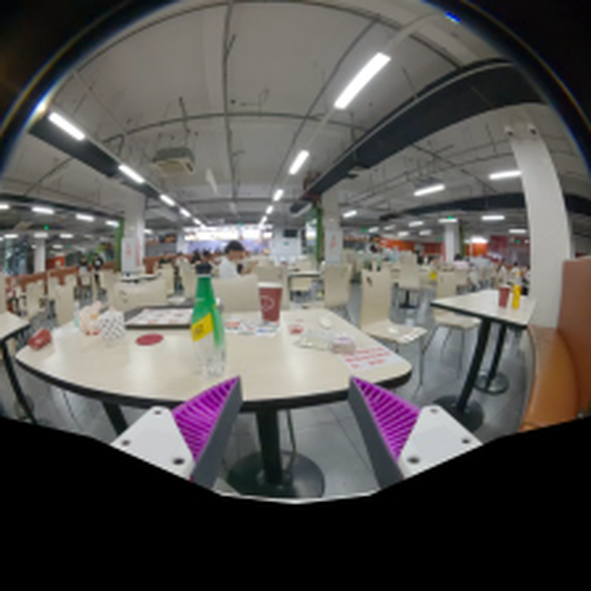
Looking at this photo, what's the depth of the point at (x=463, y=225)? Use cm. In this image, the depth of the point at (x=463, y=225) is roughly 648 cm.
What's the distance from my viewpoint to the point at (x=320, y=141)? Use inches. The camera is separated from the point at (x=320, y=141) by 164 in.
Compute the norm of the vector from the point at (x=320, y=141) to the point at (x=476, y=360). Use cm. Straight-line distance, the point at (x=320, y=141) to the point at (x=476, y=360): 489 cm.
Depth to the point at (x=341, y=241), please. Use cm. Seen from the camera, the point at (x=341, y=241) lies at a depth of 756 cm.
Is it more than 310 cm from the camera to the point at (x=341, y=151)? yes
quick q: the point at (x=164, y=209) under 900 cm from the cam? yes
